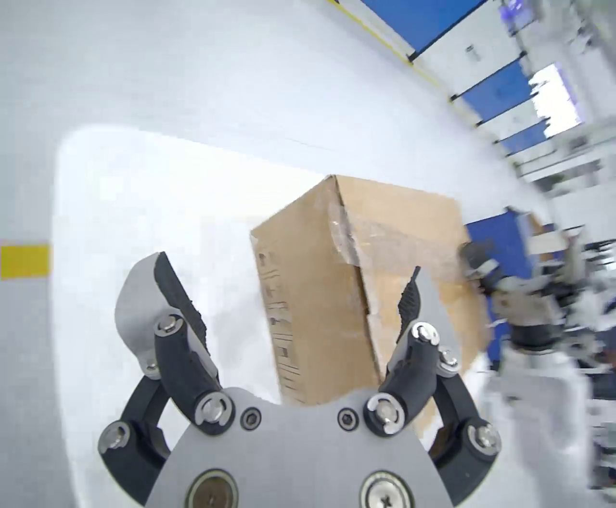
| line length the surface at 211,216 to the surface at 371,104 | 88 inches |
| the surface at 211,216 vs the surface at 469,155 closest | the surface at 211,216 |
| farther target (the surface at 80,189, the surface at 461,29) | the surface at 461,29 |
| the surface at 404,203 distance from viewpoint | 10 inches |
